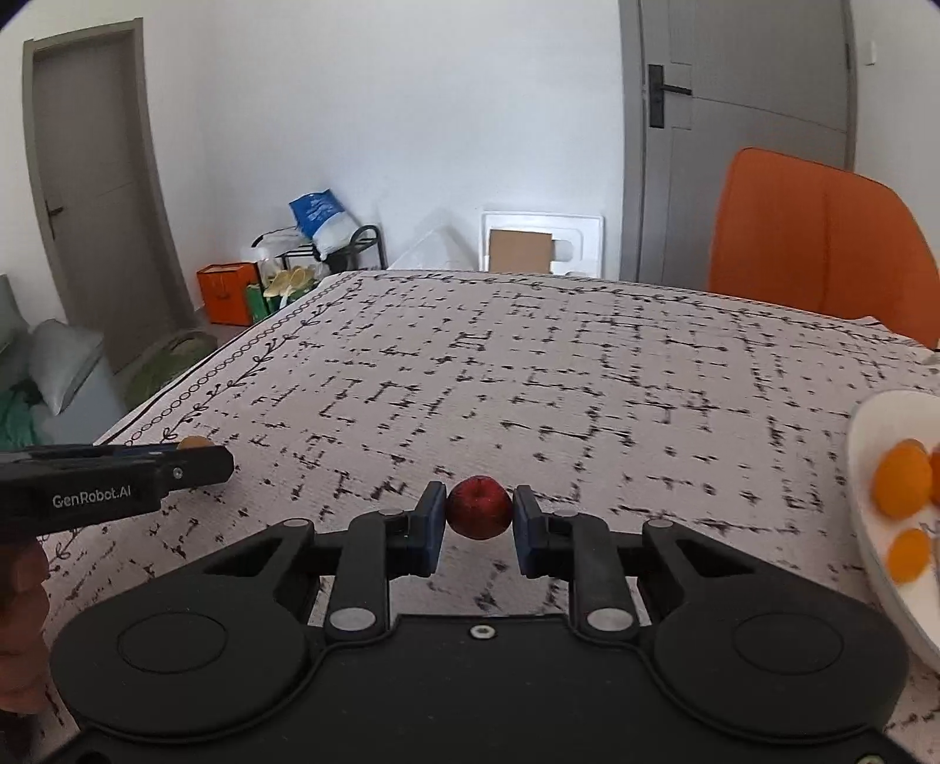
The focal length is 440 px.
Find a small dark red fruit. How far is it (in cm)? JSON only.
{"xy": [479, 507], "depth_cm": 12.3}
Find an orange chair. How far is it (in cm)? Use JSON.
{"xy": [823, 241], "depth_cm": 50.9}
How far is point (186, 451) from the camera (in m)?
0.166
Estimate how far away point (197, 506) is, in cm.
19.9
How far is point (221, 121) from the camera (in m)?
1.679
